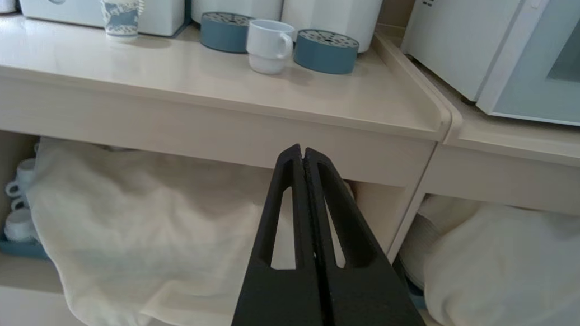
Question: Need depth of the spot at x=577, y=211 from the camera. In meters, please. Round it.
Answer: It's roughly 0.61 m from the lens.

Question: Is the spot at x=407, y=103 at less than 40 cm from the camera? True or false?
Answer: false

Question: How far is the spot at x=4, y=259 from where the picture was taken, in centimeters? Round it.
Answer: I'd say 78 cm.

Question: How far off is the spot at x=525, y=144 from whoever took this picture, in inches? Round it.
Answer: About 22 in from the camera.

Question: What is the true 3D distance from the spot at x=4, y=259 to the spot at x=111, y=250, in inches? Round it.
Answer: 10 in or so.

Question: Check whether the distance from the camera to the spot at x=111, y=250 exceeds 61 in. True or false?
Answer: false

